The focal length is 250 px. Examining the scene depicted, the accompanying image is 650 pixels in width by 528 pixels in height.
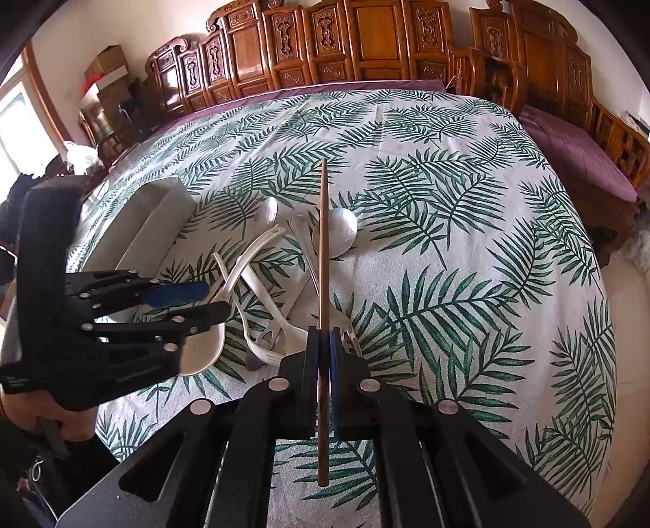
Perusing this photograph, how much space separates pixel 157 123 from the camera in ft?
4.51

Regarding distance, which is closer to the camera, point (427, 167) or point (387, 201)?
point (387, 201)

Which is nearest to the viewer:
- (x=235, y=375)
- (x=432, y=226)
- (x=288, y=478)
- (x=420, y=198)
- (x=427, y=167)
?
(x=288, y=478)

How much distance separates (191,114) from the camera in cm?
123.6

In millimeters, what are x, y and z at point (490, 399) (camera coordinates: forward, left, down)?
(132, -119, 89)

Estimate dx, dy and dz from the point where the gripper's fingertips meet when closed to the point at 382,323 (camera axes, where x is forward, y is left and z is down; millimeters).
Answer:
(54, -44, 1)

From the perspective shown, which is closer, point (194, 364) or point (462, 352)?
point (462, 352)

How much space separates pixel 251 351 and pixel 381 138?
33.9cm

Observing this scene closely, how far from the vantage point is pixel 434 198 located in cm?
24.5

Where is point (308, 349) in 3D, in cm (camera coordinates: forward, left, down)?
(10.5, 0.7, 3.3)

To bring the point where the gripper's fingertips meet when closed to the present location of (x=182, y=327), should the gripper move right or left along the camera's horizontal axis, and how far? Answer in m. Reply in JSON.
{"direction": "left", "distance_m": 0.087}

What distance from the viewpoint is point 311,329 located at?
12.2 centimetres

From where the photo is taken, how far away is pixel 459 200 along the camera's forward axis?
0.778ft

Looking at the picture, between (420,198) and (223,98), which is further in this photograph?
(223,98)

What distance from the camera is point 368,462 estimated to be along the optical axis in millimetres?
129

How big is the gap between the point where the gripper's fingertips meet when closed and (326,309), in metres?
0.02

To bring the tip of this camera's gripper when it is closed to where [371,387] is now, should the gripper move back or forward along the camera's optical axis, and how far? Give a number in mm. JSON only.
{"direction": "back", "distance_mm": 50}

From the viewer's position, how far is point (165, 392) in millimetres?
177

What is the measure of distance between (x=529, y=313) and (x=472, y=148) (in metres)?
0.26

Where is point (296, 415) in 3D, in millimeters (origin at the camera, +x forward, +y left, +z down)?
(71, 9, 45)

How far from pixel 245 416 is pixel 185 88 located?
1918 mm

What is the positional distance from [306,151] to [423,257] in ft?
0.81

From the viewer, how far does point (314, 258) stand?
226 mm

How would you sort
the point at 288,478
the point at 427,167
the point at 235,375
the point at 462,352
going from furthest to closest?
the point at 427,167 > the point at 235,375 > the point at 462,352 > the point at 288,478

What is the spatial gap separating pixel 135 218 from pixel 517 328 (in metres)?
0.51

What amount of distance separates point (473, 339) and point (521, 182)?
241mm

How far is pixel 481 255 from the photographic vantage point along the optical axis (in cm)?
19.7
